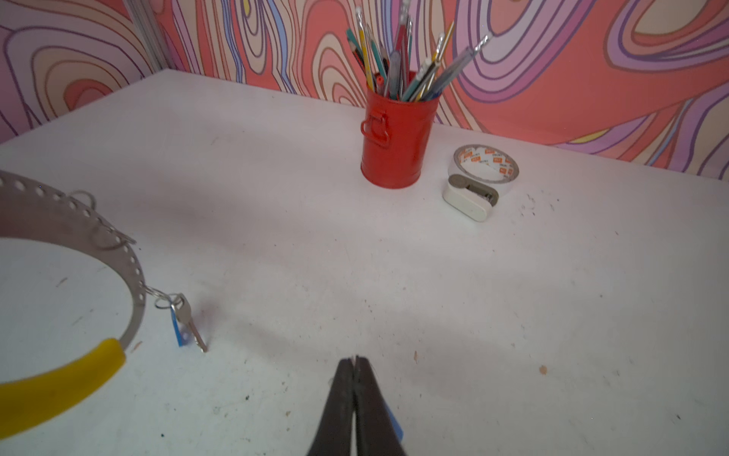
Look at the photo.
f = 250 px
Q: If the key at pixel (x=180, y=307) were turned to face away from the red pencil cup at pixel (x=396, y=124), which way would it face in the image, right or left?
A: Left.
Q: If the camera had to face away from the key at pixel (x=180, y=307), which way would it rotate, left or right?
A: Right.
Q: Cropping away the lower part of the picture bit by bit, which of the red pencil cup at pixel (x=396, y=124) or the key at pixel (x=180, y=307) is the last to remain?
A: The red pencil cup.
